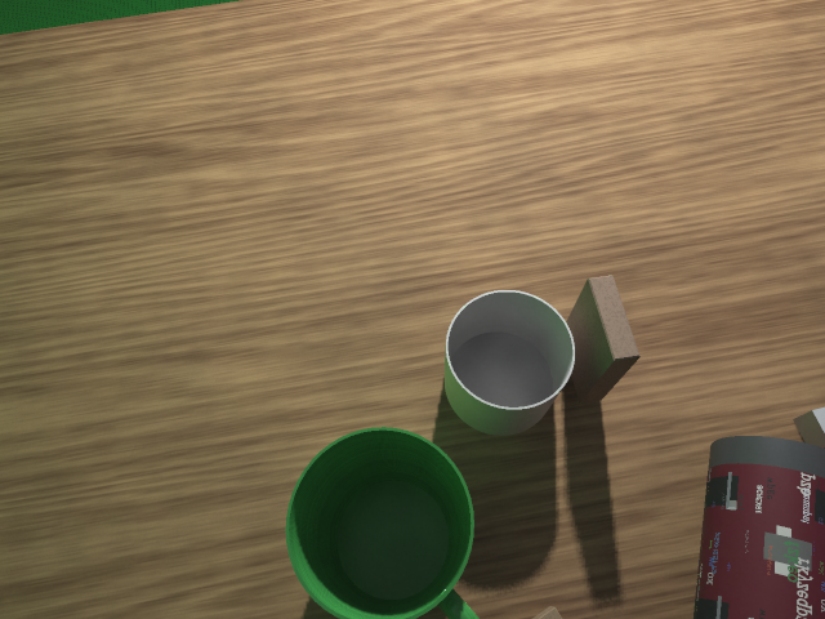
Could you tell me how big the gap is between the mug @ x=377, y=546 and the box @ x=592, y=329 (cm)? 10.1 centimetres
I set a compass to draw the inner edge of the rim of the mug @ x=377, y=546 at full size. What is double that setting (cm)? 7.8 centimetres
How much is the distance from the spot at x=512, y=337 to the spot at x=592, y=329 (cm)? 7.2 centimetres
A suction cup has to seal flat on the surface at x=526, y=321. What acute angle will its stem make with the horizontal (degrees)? 0 deg
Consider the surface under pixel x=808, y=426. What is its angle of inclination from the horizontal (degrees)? 90 deg
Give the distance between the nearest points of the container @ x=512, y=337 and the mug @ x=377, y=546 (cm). 4.1 centimetres
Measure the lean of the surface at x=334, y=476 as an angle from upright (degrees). 3 deg
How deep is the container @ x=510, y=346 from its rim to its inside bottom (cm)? 5.8 centimetres
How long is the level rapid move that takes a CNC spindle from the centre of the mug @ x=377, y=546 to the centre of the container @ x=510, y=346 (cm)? 11.6 centimetres
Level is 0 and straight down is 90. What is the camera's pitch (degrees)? 65 deg
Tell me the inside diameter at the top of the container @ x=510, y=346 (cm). 6.9 centimetres
